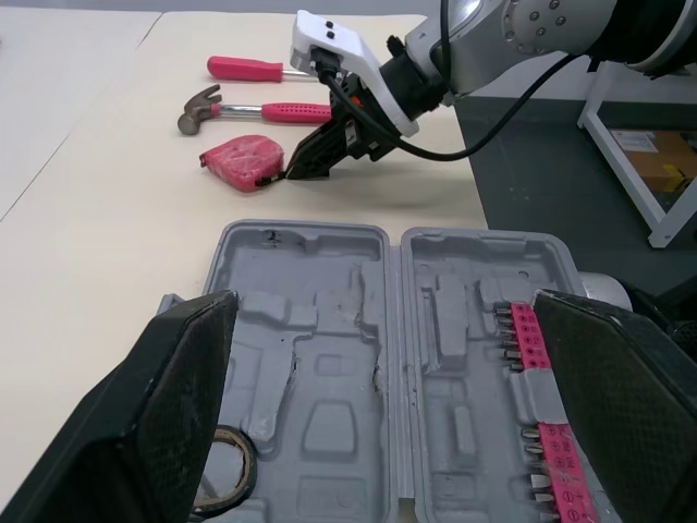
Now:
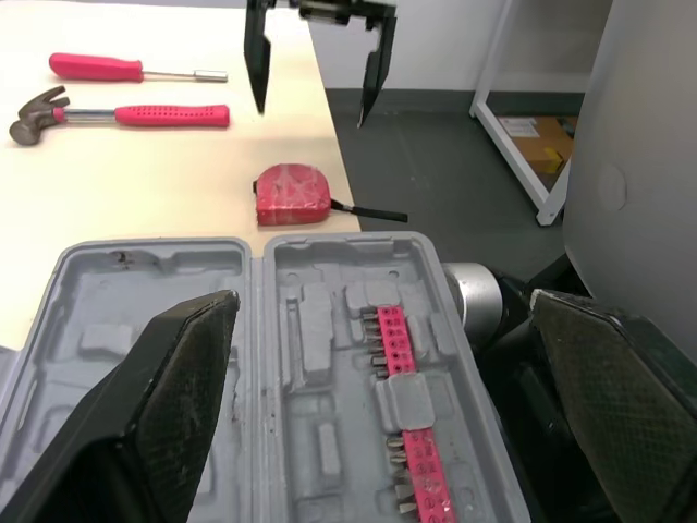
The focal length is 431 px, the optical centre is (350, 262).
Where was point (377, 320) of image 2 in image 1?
[510, 316]
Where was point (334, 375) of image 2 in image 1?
[468, 363]
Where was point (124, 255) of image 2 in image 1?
[274, 234]
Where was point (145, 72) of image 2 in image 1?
[285, 73]
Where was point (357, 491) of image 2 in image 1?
[490, 475]
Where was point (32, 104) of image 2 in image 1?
[194, 99]
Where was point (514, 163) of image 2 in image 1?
[626, 179]
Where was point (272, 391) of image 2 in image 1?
[413, 368]
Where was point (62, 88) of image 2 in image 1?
[218, 87]
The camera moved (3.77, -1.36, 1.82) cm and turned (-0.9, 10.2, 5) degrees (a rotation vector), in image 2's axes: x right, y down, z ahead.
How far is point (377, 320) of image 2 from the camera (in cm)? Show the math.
In image 1: (510, 316)
Lens distortion: small
Corrected for the turn = (510, 316) rotated by (0.9, -10.2, -5) degrees = (431, 296)
Disparity in x = 431 - 377 = 54 px
Pixels from centre = 431 - 350 = 81 px
Depth = (focal length * move right - pixels from centre * move ahead) / disparity = (431 * 3.77 - 81 * 1.82) / 54 = (1624.87 - 147.42) / 54 = 1477.45 / 54 = 27.4 cm
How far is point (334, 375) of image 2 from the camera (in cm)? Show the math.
In image 1: (468, 363)
Lens distortion: small
Corrected for the turn = (468, 363) rotated by (0.9, -10.2, -5) degrees = (396, 346)
Disparity in x = 396 - 334 = 62 px
Pixels from centre = 396 - 350 = 46 px
Depth = (focal length * move right - pixels from centre * move ahead) / disparity = (431 * 3.77 - 46 * 1.82) / 62 = (1624.87 - 83.72) / 62 = 1541.15 / 62 = 24.9 cm
